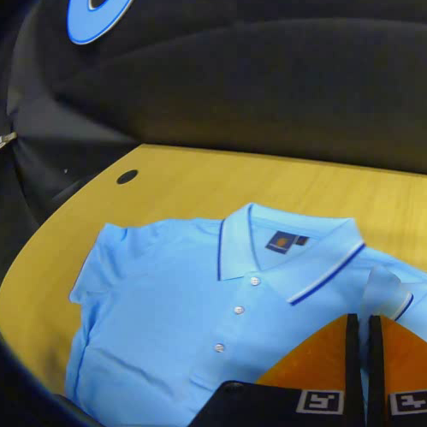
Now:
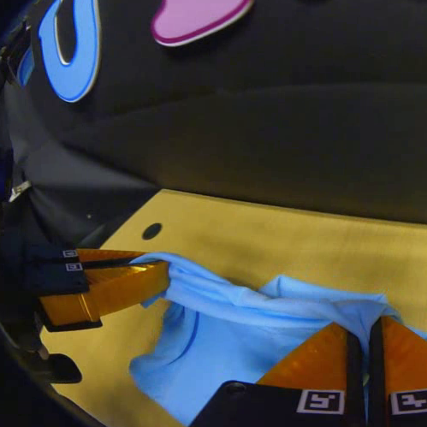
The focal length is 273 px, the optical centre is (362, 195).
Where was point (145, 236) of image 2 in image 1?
[119, 181]
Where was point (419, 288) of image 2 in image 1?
[382, 221]
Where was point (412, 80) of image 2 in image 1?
[386, 25]
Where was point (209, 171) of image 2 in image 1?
[193, 116]
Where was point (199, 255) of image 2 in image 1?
[168, 200]
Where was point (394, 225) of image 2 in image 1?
[360, 171]
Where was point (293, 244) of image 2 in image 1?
[262, 184]
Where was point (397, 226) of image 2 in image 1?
[363, 172]
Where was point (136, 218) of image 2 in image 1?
[111, 170]
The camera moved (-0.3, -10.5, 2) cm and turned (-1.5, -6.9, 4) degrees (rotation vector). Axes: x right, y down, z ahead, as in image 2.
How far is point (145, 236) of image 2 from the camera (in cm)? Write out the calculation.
In image 1: (119, 181)
Lens distortion: too large to triangulate
Depth by eye ≈ 45.5 cm
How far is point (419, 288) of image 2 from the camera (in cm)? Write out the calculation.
In image 1: (382, 221)
Lens distortion: too large to triangulate
Depth by eye ≈ 31.2 cm
